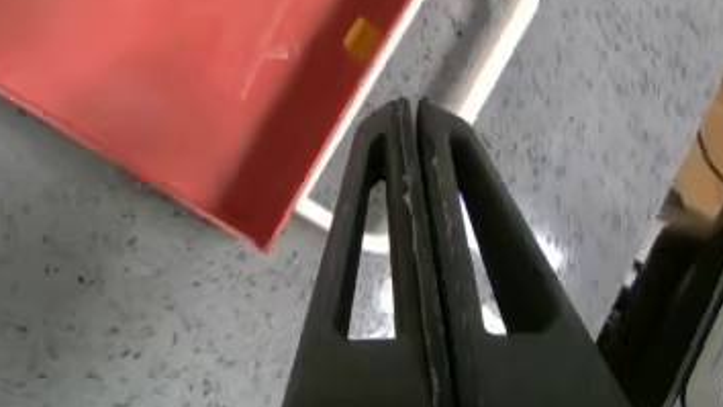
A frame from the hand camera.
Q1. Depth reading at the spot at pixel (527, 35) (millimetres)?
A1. 331 millimeters

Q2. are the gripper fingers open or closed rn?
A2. closed, tips together

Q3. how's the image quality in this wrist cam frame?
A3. It's a bit soft and blurry overall, with some bright glare on the surface.

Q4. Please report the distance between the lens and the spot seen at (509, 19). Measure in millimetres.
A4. 294 millimeters

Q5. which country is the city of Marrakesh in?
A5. Marrakesh is in Morocco.

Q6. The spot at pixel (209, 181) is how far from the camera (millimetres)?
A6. 294 millimeters

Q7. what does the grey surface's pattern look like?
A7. It's speckled with small darker flecks.

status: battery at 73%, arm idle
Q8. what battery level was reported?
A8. 73%

